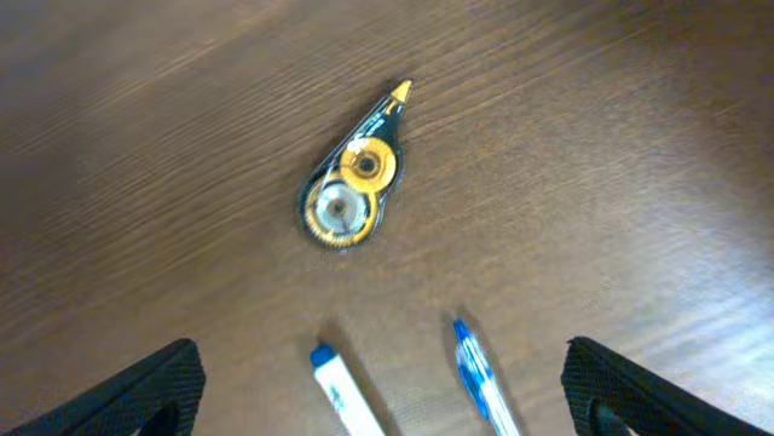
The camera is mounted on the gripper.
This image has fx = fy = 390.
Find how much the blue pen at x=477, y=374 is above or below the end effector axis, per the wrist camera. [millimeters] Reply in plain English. Roughly 89mm down.
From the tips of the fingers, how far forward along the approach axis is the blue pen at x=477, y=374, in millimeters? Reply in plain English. Roughly 76mm ahead of the tips.
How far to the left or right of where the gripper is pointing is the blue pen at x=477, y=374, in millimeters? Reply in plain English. My estimate is 47mm to the right.
